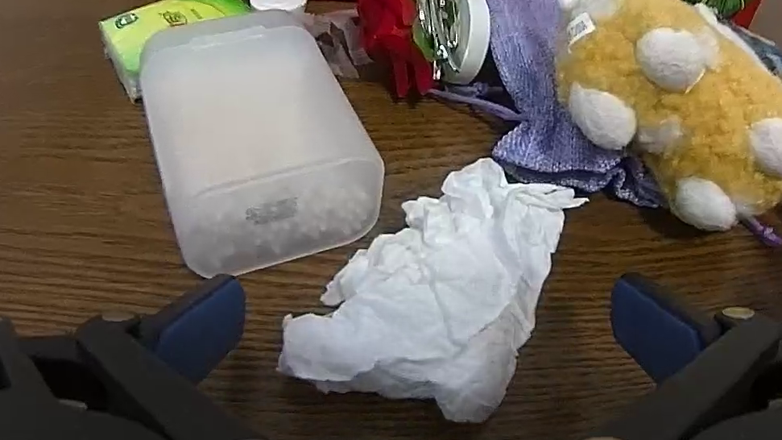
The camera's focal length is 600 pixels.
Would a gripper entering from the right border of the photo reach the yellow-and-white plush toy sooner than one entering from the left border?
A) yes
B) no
A
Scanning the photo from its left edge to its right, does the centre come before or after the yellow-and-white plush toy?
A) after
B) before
B
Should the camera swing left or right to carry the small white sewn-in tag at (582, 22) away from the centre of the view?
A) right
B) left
B
